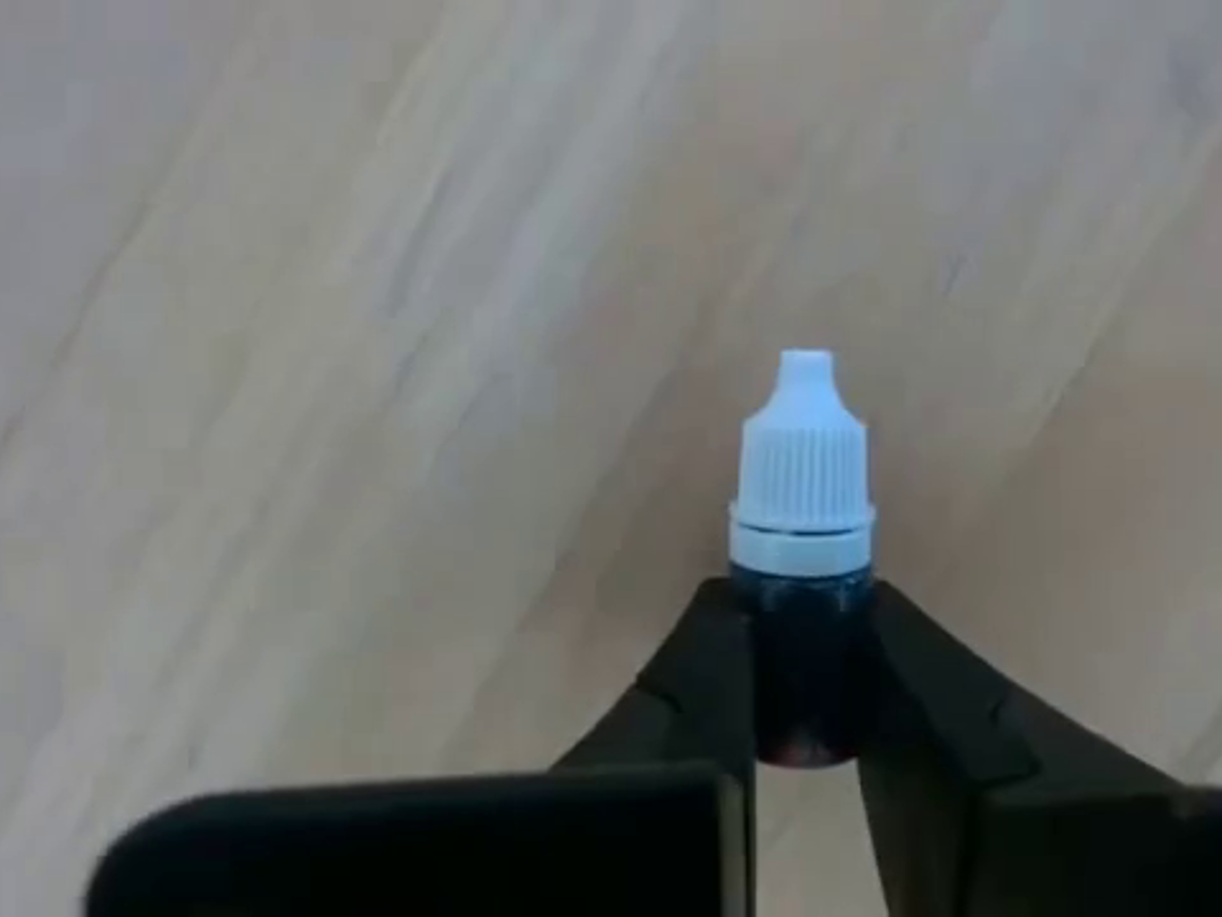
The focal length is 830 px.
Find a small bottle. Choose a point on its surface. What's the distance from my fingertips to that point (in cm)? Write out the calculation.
Where the fingertips would meet: at (801, 611), depth ≈ 11.0 cm
Small bottle: at (800, 513), depth ≈ 9.3 cm
Forward = object depth - fingertip depth = 9.3 - 11.0 = -1.7 cm
Right of the fingertips ≈ -0.2 cm
Down from the fingertips ≈ -1.4 cm
Straight-line distance = sqrt(forward^2 + right^2 + down^2) = sqrt((-1.7)^2 + (-0.2)^2 + (-1.4)^2) = 2.2 cm
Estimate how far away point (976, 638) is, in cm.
11.4
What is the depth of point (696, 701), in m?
0.072
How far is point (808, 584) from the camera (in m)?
0.092
